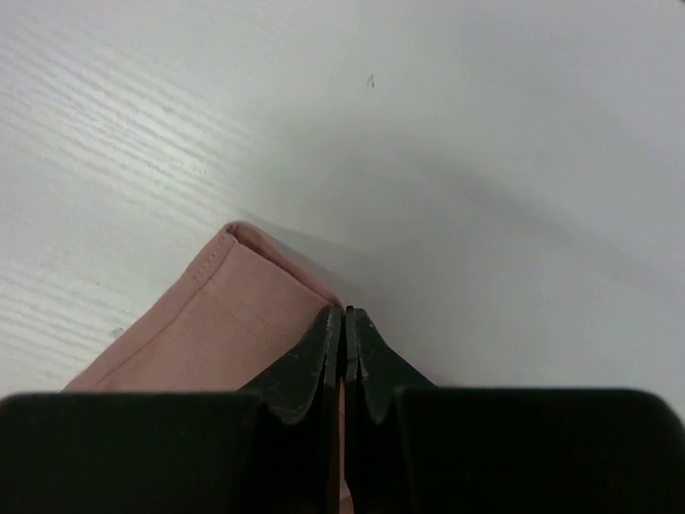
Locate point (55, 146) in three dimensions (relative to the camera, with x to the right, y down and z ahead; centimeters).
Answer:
(-9.6, -3.7, 15.4)

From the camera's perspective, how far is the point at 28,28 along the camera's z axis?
0.147 m

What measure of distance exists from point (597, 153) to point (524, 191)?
36 millimetres

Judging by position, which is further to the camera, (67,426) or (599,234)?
(599,234)

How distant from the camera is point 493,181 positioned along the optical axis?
18.3 cm

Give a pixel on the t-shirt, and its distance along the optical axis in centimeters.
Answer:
[224,329], 16.1 centimeters

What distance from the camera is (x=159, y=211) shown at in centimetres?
16.3

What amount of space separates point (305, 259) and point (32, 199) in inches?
3.76

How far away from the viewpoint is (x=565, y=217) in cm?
19.1

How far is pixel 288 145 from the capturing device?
0.167 metres

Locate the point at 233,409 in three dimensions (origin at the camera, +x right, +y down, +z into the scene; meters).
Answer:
(-0.008, 0.011, 0.034)

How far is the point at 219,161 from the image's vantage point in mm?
164

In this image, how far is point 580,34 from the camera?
0.590 ft

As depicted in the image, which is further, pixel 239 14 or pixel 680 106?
pixel 680 106

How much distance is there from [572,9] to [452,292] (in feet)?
0.393

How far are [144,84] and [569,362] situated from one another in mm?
202

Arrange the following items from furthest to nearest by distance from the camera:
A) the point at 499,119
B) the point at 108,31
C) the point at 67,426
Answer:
the point at 499,119
the point at 108,31
the point at 67,426

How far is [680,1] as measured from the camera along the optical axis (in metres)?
0.185
